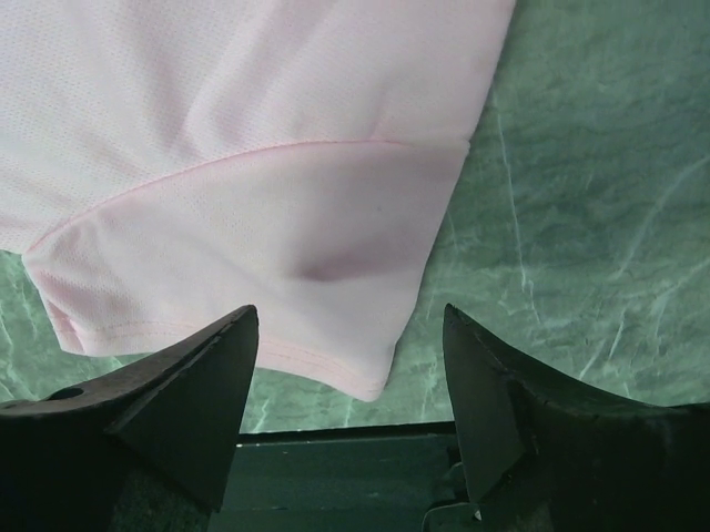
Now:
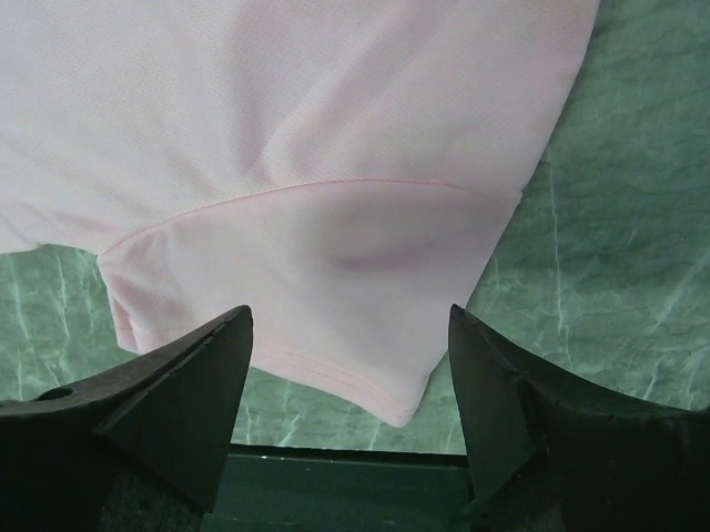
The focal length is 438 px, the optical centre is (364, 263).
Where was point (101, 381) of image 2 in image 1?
on the gripper
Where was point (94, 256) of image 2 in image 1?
[19, 256]
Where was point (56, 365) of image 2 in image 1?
[5, 376]
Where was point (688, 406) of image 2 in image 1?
[657, 349]
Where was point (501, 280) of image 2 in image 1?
[459, 240]
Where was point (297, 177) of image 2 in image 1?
[229, 148]
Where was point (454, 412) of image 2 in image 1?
[425, 381]
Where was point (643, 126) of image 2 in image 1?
[592, 59]
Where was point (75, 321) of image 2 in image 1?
[16, 328]
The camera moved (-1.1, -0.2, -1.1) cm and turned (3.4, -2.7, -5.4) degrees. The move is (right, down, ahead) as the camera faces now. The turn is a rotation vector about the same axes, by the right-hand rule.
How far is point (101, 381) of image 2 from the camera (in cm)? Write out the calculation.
Match in image 1: it moves with the camera, so can't triangulate
Depth by eye ≈ 8.3 cm
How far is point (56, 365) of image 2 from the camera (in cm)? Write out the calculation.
Match in image 1: (5, 376)
Lens distortion: small
With the camera's turn undone = (5, 376) rotated by (-3.4, 2.7, 5.4) degrees = (23, 367)
Shift in x = 23 - 56 = -33 px
Pixels from centre = 23 - 364 = -341 px
Depth = (focal length × move right - pixels from centre × move ahead) / shift = (438 × (-1.1) - (-341) × (-1.1)) / (-33) = (-481.8 - 375.1) / (-33) = -856.9 / (-33) = 26.0 cm
